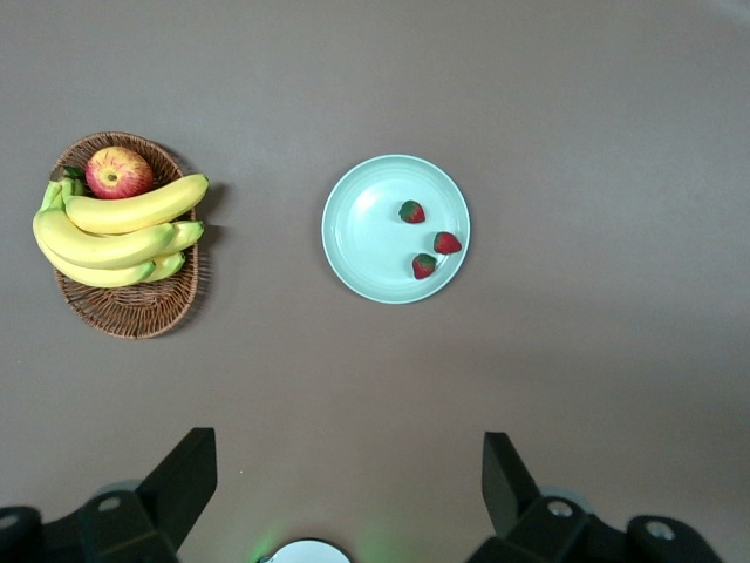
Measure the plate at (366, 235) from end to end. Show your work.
Actual span ≈ 20.0 cm
Edge pixels: (396, 155), (396, 304)
Span in pixels = 304 - 155 = 149 px
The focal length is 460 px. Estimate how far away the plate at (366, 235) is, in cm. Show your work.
Depth = focal length · actual span / span in pixels = 460 · 20.0 / 149 = 61.7 cm
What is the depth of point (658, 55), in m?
0.591
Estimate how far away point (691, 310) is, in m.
0.644
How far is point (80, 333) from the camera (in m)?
0.670
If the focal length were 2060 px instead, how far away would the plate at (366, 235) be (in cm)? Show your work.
Depth = focal length · actual span / span in pixels = 2060 · 20.0 / 149 = 276.5 cm
